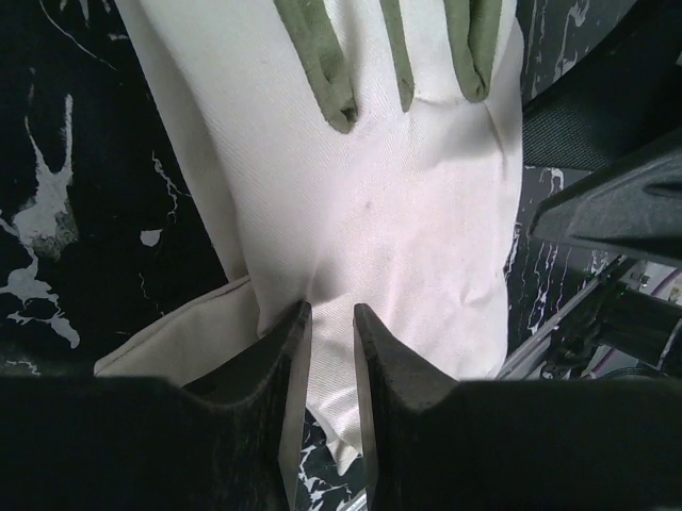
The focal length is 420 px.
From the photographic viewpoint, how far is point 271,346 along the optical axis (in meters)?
0.100

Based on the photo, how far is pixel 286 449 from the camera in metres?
0.086

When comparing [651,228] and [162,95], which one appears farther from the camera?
[651,228]

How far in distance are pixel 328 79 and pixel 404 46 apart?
29mm

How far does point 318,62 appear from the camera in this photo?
0.377 ft

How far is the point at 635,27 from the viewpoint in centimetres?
16.9

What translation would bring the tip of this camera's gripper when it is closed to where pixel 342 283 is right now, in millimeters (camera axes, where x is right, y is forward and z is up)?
(4, 5, 10)

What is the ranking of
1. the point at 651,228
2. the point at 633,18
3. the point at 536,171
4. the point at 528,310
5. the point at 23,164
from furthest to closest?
1. the point at 528,310
2. the point at 536,171
3. the point at 633,18
4. the point at 651,228
5. the point at 23,164

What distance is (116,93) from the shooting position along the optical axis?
0.325ft

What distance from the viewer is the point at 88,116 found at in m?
0.097

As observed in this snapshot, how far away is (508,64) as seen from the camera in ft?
0.524

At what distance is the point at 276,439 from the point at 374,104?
101 mm

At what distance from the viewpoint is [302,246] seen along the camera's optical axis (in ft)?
0.437

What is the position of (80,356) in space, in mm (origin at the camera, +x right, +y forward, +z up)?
(-70, 115, -27)

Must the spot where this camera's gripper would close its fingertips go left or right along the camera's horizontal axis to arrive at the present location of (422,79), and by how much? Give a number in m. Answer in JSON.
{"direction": "right", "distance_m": 0.031}

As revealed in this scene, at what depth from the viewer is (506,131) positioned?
170mm

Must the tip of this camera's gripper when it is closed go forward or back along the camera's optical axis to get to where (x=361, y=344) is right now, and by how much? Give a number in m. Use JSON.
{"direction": "back", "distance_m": 0.040}

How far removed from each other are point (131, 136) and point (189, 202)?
23mm

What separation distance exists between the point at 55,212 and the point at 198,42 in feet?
0.175

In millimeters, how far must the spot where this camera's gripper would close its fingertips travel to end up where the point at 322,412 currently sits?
48

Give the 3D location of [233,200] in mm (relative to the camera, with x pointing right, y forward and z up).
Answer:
(-28, 119, 17)

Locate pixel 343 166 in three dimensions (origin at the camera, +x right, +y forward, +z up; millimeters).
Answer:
(3, 133, 29)

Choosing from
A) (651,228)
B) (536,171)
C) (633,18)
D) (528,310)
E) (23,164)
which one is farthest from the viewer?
(528,310)

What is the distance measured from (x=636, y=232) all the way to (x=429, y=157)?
2.94 inches

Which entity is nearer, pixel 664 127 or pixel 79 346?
pixel 79 346

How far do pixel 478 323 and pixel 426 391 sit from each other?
165 millimetres

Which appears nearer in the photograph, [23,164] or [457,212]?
[23,164]
